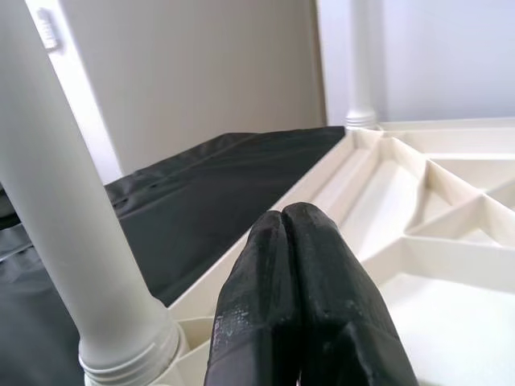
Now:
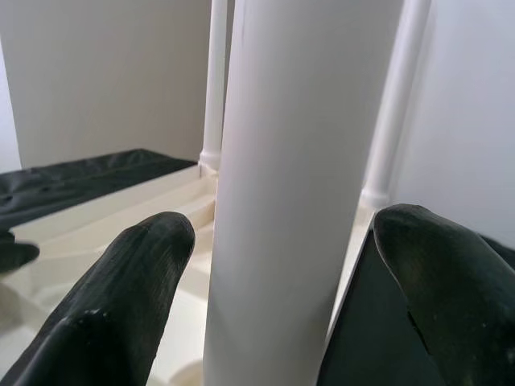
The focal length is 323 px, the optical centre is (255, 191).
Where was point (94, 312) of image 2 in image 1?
on the gripper
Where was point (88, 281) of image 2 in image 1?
on the gripper
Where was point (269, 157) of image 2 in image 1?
out of view
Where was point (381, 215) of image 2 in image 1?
on the gripper
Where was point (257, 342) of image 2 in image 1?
out of view
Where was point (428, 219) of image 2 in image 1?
on the gripper
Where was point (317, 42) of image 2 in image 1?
out of view
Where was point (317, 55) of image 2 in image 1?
out of view
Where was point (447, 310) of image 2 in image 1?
on the gripper
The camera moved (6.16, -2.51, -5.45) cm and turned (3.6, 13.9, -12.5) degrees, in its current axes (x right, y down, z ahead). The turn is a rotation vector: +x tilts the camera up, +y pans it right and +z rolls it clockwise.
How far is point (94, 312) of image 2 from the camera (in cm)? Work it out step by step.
Same point in image 1: it moves with the camera, so can't triangulate
Estimated depth ≈ 5.6 cm
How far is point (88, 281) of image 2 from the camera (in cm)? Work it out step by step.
Same point in image 1: it moves with the camera, so can't triangulate
Estimated depth ≈ 6.2 cm
